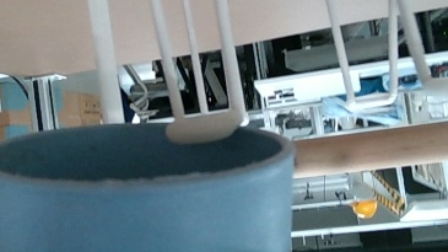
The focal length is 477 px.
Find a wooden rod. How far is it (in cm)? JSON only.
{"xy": [434, 143], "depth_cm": 15.8}
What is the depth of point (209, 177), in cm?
8.5
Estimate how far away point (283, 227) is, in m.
0.099
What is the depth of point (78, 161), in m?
0.143
